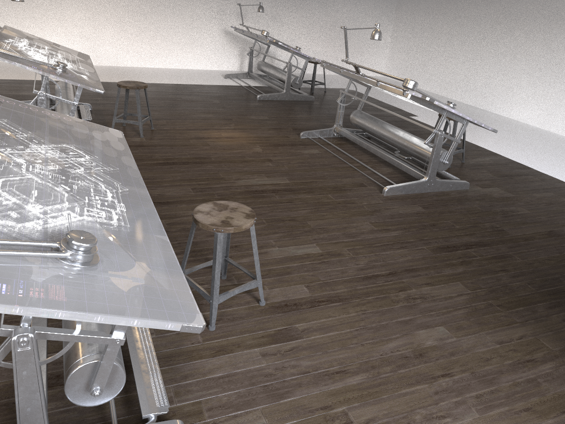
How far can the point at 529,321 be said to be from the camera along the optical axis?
9.17ft

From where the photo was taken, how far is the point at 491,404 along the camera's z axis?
219 centimetres

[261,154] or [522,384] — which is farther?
[261,154]

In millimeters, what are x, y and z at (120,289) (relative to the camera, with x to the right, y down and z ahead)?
(-479, 230, 1471)

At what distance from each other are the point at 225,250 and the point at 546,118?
6770 millimetres

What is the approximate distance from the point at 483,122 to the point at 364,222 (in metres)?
4.86

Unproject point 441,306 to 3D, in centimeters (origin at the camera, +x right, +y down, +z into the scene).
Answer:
(91, 54, 284)

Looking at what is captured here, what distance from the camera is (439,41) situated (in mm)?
9553

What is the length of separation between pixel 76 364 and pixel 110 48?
27.0 feet

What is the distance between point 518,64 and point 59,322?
8.02 metres

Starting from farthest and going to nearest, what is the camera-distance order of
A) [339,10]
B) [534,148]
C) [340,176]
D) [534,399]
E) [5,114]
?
1. [339,10]
2. [534,148]
3. [340,176]
4. [5,114]
5. [534,399]

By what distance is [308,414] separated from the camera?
203 cm

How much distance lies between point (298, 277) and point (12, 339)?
177cm

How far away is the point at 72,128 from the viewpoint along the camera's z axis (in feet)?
9.13

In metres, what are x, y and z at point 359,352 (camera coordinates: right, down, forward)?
(0.37, 0.67, 2.40)

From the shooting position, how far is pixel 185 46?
924cm

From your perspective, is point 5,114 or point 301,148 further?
point 301,148

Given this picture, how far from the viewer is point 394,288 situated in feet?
9.72

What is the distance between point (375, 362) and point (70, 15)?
826 centimetres

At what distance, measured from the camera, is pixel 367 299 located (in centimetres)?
282

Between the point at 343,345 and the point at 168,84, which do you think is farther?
the point at 168,84

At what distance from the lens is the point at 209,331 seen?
7.97 ft

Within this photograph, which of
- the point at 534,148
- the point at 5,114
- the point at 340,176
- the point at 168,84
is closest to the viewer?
the point at 5,114
